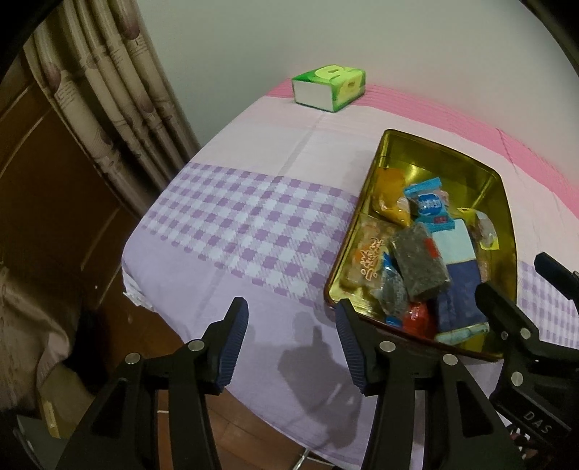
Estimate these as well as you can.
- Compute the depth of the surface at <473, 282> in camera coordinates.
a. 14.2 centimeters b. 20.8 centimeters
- a. 14.2 centimeters
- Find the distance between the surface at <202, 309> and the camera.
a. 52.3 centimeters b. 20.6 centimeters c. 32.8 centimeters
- b. 20.6 centimeters
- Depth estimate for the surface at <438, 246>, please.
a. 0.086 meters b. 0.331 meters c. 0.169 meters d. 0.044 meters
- c. 0.169 meters
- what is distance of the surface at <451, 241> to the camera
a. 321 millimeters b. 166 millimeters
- b. 166 millimeters
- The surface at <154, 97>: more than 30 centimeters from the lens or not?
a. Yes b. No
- a. Yes
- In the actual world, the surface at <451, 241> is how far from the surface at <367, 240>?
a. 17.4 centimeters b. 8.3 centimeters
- b. 8.3 centimeters
